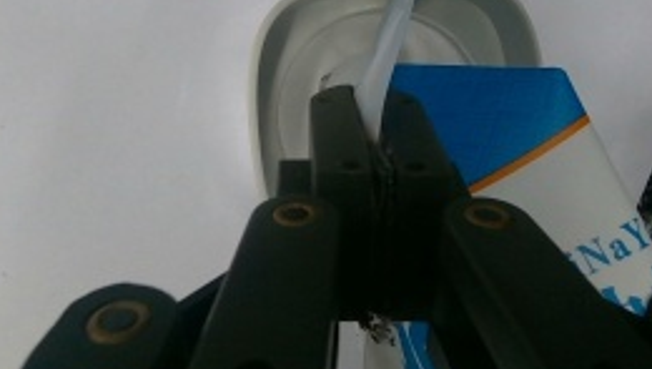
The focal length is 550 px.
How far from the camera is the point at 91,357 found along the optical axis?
2.25 inches

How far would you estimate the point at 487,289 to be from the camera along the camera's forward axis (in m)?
0.065

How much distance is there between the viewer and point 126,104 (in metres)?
0.223

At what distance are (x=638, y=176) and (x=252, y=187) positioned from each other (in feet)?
0.588

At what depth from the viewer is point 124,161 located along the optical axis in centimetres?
22.7

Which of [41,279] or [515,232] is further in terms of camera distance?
[41,279]

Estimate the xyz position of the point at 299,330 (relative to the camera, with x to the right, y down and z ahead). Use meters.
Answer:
(-0.003, 0.015, 0.059)

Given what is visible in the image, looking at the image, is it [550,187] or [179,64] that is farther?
[179,64]

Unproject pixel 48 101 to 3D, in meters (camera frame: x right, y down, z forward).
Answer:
(-0.113, -0.034, 0.219)

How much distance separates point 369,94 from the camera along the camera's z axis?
0.115 m

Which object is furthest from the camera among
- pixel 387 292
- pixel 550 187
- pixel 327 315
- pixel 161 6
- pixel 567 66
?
pixel 567 66

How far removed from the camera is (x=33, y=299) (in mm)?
232

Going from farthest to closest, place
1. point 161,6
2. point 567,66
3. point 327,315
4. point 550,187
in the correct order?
1. point 567,66
2. point 161,6
3. point 550,187
4. point 327,315

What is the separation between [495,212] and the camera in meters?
0.079

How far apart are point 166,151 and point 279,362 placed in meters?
0.186

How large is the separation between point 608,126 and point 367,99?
0.592ft

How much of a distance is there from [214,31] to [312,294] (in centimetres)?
18.1

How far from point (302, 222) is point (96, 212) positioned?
0.582ft

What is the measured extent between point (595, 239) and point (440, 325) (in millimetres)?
50

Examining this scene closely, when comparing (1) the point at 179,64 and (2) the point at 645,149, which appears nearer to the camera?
(1) the point at 179,64

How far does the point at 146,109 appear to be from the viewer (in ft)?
0.736

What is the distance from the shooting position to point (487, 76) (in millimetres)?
125

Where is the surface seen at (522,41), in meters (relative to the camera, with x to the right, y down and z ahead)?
(0.049, -0.035, 0.132)
